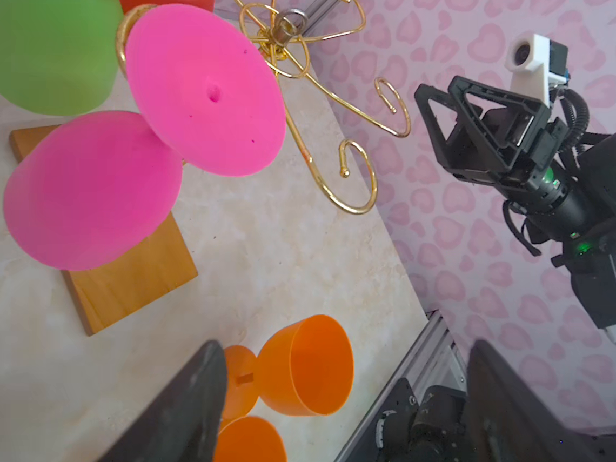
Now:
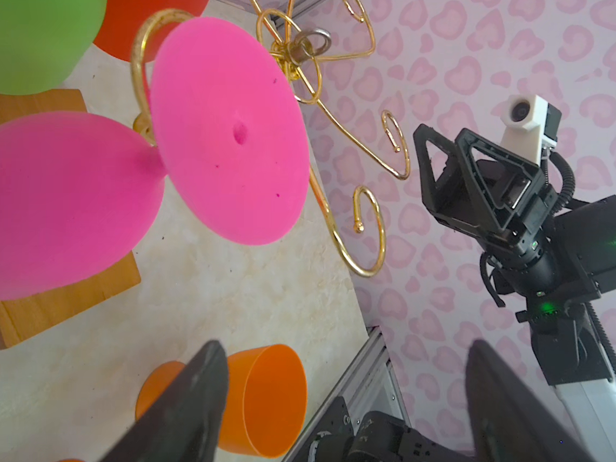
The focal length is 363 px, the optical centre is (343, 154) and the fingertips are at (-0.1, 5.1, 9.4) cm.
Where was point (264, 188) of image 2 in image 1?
[240, 136]
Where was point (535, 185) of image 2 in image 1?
[539, 120]
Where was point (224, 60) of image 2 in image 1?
[196, 39]
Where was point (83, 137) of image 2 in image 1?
[106, 128]
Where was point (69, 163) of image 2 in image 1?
[101, 146]
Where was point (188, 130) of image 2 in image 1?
[165, 90]
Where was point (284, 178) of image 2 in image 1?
[259, 128]
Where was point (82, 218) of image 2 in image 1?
[116, 189]
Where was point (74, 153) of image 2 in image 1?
[104, 138]
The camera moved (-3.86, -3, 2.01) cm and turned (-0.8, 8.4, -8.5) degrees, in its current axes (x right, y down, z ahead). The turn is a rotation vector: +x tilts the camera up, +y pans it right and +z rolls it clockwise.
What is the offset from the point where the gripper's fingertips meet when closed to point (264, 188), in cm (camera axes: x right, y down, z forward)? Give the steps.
Match in image 1: (240, 136)
Lens distortion: small
Without the rotation = (240, 136) rotated by (0.8, -8.4, 8.5) degrees = (184, 110)
Shift in x = 184 − 264 = -80 px
Pixels from centre = 184 − 343 = -159 px
Depth = (focal length × move right − pixels from centre × move ahead) ÷ shift = (363 × (-3.86) − (-159) × 2.01) ÷ (-80) = (-1401.18 − (-319.59)) ÷ (-80) = -1081.59 ÷ (-80) = 13.5 cm
Right of the camera = (x − centre x) × depth ÷ focal length = (264 − 343) × 13.5 ÷ 363 = -2.9 cm
Down from the camera = (y − centre y) × depth ÷ focal length = (188 − 154) × 13.5 ÷ 363 = 1.3 cm
From the fingertips = (right, down, depth) − fingertips = (-2.9, 1.3, 13.5) − (-0.1, 5.1, 9.4) = (-2.8, -3.8, 4.1) cm
Between the fingers? no
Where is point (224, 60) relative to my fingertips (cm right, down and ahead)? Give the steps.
Match in image 1: (196, 39)
Lens distortion: small
Without the rotation = (196, 39) rotated by (0.8, -8.4, 8.5) degrees = (150, -1)
Shift in x = 150 − 224 = -74 px
Pixels from centre = 150 − 343 = -193 px
Depth = (focal length × move right − pixels from centre × move ahead) ÷ shift = (363 × (-3.86) − (-193) × 2.01) ÷ (-74) = (-1401.18 − (-387.93)) ÷ (-74) = -1013.25 ÷ (-74) = 13.7 cm
Right of the camera ≈ -4.4 cm
Down from the camera ≈ -3.3 cm
From the fingertips = (right, down, depth) − fingertips = (-4.4, -3.3, 13.7) − (-0.1, 5.1, 9.4) = (-4.3, -8.4, 4.3) cm
Between the fingers? no
